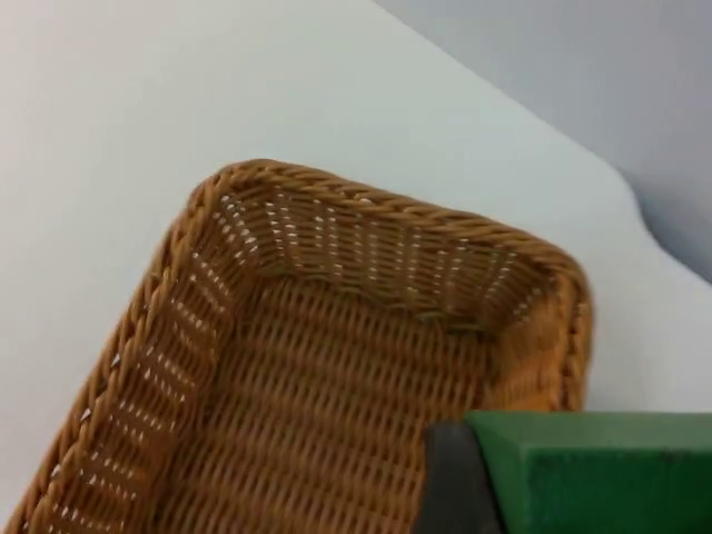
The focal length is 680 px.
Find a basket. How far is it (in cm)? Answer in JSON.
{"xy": [315, 316], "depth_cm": 35.4}
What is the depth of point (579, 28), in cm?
36.7
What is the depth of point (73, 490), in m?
0.268
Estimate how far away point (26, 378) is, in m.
0.351
